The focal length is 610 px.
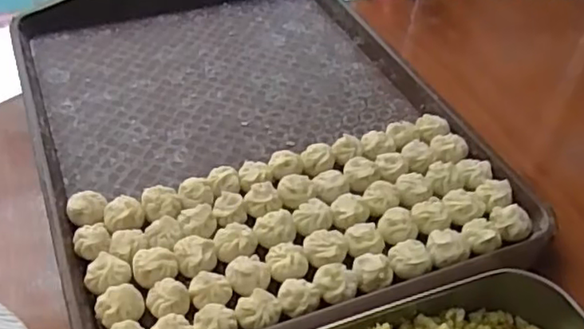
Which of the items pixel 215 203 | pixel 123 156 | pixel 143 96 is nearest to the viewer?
pixel 215 203

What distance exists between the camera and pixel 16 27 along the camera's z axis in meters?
0.519

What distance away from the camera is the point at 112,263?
1.133 ft

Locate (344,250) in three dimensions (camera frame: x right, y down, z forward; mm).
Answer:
(30, 52, 373)

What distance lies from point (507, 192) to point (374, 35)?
20.7cm

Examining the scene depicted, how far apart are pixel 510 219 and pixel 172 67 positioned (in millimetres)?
296

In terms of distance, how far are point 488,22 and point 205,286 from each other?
433 mm

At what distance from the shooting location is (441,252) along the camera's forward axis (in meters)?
0.376

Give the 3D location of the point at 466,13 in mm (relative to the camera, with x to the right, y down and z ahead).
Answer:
(173, -152, 632)

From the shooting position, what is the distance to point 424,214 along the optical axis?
39.7cm

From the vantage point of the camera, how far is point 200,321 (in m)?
0.326

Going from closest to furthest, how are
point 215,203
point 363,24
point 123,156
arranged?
point 215,203 < point 123,156 < point 363,24

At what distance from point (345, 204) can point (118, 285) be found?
152 mm

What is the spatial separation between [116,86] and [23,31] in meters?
0.117

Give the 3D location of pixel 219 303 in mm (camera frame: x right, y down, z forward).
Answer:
(-42, 78, 339)

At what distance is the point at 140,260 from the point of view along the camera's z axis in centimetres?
34.8

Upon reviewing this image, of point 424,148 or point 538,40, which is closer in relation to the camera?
point 424,148

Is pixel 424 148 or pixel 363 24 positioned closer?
pixel 424 148

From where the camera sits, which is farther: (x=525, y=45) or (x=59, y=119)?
(x=525, y=45)

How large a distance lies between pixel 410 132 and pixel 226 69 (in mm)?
168

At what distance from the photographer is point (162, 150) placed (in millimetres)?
442

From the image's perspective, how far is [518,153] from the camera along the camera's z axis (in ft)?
1.817

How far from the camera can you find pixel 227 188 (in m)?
0.398
